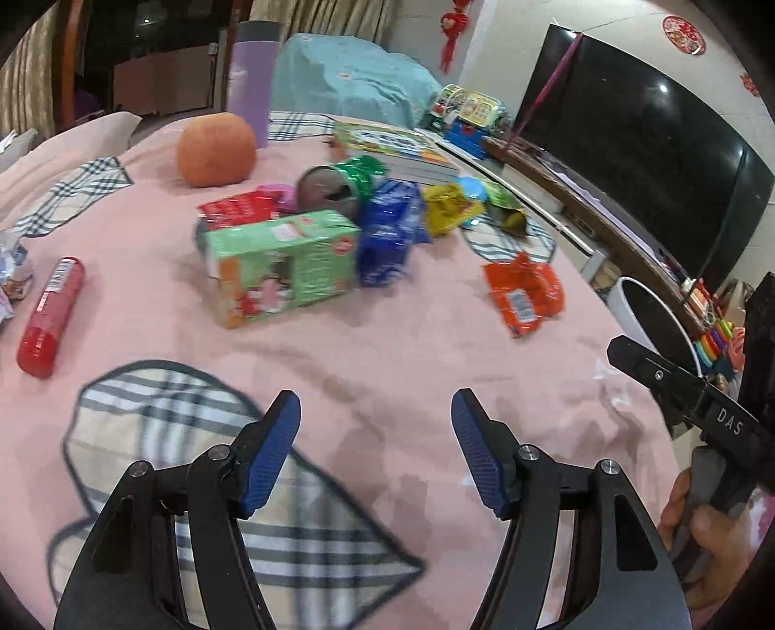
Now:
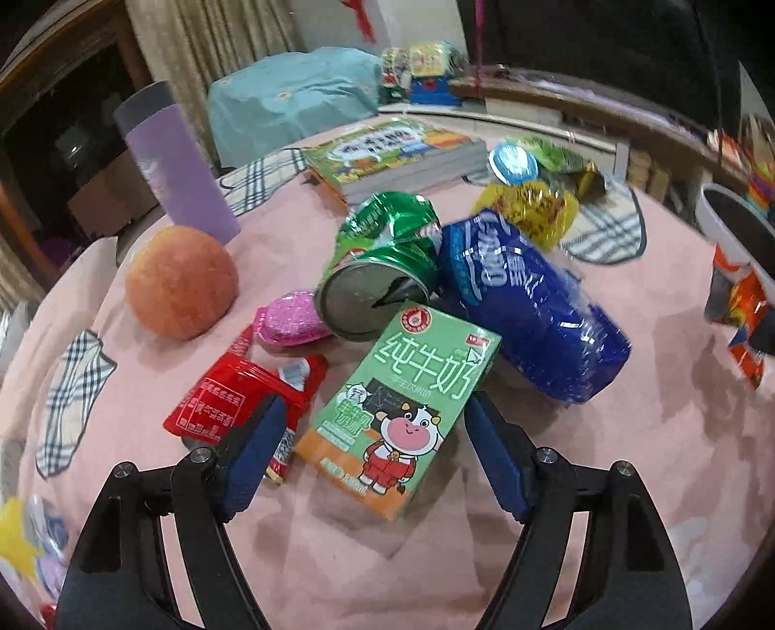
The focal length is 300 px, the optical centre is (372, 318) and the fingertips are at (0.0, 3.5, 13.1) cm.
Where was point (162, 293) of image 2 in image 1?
[207, 147]
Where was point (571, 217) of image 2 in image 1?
[474, 215]
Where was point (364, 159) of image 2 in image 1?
[373, 143]
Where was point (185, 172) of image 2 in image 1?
[257, 90]
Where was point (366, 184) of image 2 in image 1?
[362, 153]
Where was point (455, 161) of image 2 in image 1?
[428, 171]
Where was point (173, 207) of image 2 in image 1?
[237, 107]
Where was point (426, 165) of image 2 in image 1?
[407, 163]
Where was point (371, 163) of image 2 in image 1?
[375, 147]
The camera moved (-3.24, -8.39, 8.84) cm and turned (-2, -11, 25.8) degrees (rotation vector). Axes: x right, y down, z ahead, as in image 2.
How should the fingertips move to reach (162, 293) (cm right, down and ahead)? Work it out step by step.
In image 1: (207, 147)
Lens distortion: too large to triangulate
Estimated depth ≈ 17.1 cm
Right of the camera ≈ -14.7 cm
Down from the camera ≈ -1.7 cm
From the fingertips = (right, down, depth) - fingertips = (-14.7, -1.7, 17.1) - (0.0, 3.5, 13.1) = (-14.7, -5.2, 4.0) cm
Between the fingers? no
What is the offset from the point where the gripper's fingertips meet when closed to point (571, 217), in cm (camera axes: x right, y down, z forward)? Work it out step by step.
In image 1: (474, 215)
Lens distortion: too large to triangulate
Estimated depth ≈ 14.1 cm
Right of the camera ≈ 11.8 cm
Down from the camera ≈ -6.0 cm
From the fingertips = (right, down, depth) - fingertips = (11.8, -6.0, 14.1) - (0.0, 3.5, 13.1) = (11.8, -9.5, 1.0) cm
Between the fingers? no
